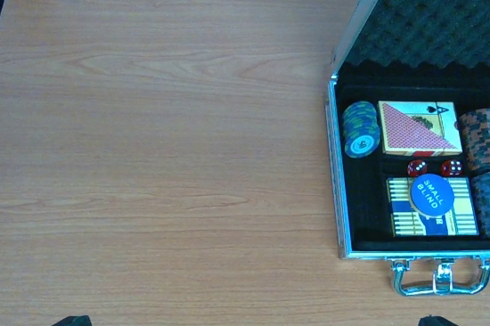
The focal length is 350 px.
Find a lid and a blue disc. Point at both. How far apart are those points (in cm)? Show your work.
Lid: at (464, 38), depth: about 35.1 cm
Blue disc: at (430, 190), depth: about 36.8 cm
Offset in the image plane: about 15.6 cm
Depth offset = 36.8 - 35.1 = 1.7 cm
Straight-line distance = sqrt(offset in the image plane^2 + depth offset^2) = sqrt(15.6^2 + 1.7^2) = 15.7 cm
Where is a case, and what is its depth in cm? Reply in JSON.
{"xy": [419, 49], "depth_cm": 36.9}
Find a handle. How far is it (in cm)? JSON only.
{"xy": [443, 285], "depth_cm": 36.1}
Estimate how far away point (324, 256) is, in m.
0.377
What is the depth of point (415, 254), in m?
0.350
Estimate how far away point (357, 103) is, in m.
0.389
